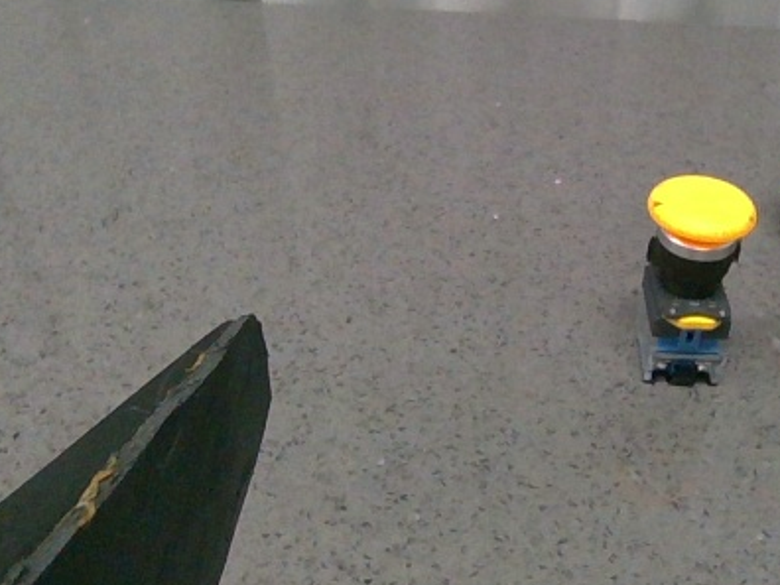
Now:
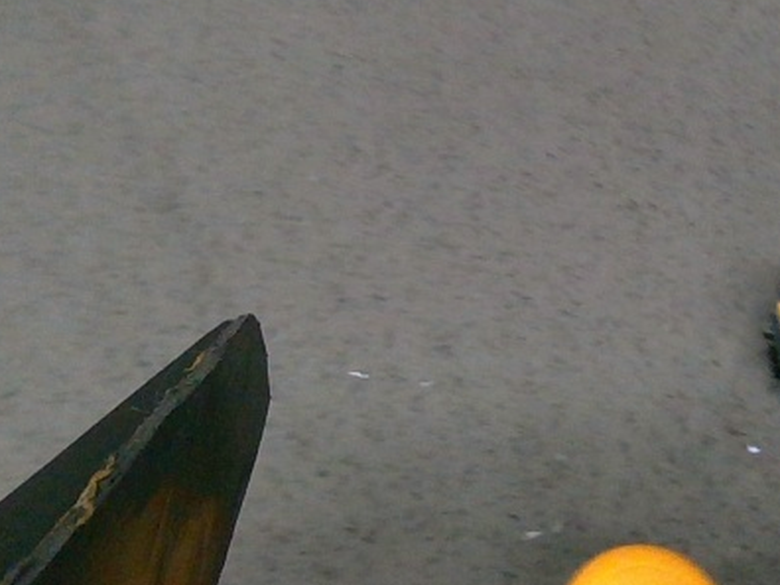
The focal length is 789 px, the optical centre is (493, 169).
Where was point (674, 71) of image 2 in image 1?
[721, 107]
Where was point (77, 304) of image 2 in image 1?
[307, 174]
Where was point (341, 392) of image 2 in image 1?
[488, 223]
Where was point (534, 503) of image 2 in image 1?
[622, 278]
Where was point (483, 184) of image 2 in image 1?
[585, 145]
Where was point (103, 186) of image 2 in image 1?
[322, 127]
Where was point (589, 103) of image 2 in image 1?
[660, 116]
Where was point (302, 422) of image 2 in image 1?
[461, 233]
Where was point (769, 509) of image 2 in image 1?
out of view
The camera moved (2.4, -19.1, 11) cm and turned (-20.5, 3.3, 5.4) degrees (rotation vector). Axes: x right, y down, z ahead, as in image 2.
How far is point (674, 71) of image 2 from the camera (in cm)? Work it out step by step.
Same point in image 1: (721, 107)
Lens distortion: small
With the camera's turn undone = (721, 107) rotated by (20.5, -3.3, -5.4) degrees = (671, -217)
Parallax in y = -217 - 71 = -288 px
Pixels from centre = -217 - 169 = -386 px
Depth = (focal length * move down - pixels from centre * move ahead) / parallax = (789 * (-19.1) - (-386) * 11) / (-288) = (-15069.9 - (-4246)) / (-288) = -10823.9 / (-288) = 37.6 cm
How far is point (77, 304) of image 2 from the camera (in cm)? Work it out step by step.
Same point in image 1: (307, 174)
Lens distortion: small
With the camera's turn undone = (307, 174) rotated by (20.5, -3.3, -5.4) degrees = (232, -100)
Parallax in y = -100 - 304 = -404 px
Pixels from centre = -100 - 169 = -269 px
Depth = (focal length * move down - pixels from centre * move ahead) / parallax = (789 * (-19.1) - (-269) * 11) / (-404) = (-15069.9 - (-2959)) / (-404) = -12110.9 / (-404) = 30.0 cm
